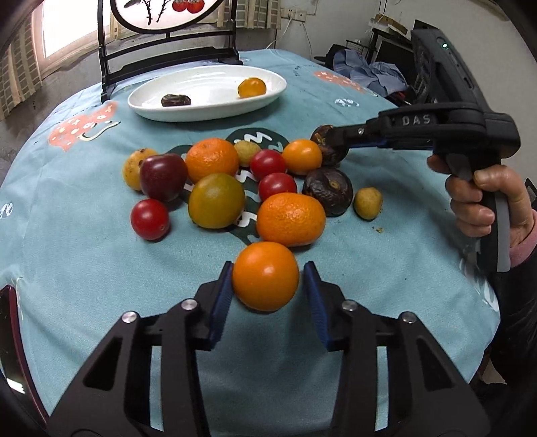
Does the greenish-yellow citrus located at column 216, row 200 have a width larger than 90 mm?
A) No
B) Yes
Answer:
A
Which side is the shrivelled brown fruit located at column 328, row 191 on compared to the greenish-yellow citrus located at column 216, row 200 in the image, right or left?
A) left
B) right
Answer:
B
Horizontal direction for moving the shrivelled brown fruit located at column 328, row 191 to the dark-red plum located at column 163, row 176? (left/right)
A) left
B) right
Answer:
A
